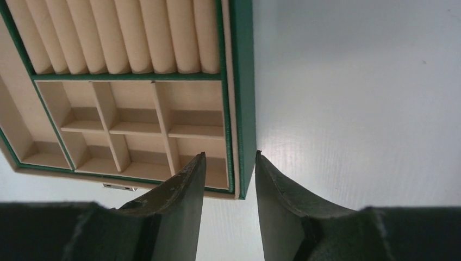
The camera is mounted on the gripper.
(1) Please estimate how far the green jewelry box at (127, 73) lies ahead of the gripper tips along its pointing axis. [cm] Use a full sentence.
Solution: The forward distance from the fingertips along the gripper's axis to the green jewelry box at (127, 73) is 4.3 centimetres.
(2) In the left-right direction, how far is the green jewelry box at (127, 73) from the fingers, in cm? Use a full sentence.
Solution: The off-center distance of the green jewelry box at (127, 73) from the gripper centerline is 6.6 centimetres left.
